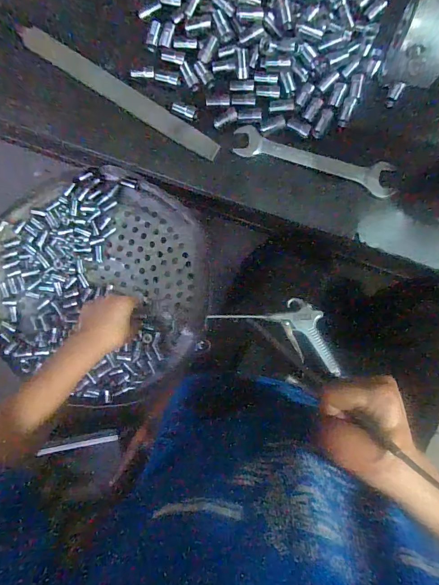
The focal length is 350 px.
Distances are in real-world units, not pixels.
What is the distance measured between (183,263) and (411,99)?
14.93 inches

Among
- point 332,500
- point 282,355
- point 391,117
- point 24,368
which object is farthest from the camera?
point 24,368

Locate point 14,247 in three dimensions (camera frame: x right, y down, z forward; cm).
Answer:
(-35.2, -7.5, 61.1)

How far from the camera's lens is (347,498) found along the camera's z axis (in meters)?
0.260

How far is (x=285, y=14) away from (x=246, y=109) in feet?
0.317

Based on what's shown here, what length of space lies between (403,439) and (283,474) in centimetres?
9.5

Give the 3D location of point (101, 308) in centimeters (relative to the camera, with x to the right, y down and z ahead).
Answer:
(-16.6, 2.4, 49.4)

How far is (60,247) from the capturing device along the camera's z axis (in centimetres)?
60.6

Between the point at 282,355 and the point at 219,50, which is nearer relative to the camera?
the point at 219,50

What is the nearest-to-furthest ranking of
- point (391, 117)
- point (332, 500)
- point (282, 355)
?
point (332, 500)
point (391, 117)
point (282, 355)

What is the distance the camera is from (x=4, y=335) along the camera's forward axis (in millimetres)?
606

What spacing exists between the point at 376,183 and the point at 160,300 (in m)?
0.373

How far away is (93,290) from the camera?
606mm

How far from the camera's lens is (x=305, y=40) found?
371 mm

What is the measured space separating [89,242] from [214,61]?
1.158 ft

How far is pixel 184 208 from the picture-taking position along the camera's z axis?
59.9 cm

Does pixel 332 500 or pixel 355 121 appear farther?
pixel 355 121

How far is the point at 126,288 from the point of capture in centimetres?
61.4

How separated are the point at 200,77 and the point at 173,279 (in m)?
0.303

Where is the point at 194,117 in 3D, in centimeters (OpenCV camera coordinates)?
(-2.7, -19.0, 39.2)

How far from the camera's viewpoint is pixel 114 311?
1.649 feet

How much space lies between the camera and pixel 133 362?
57.9cm
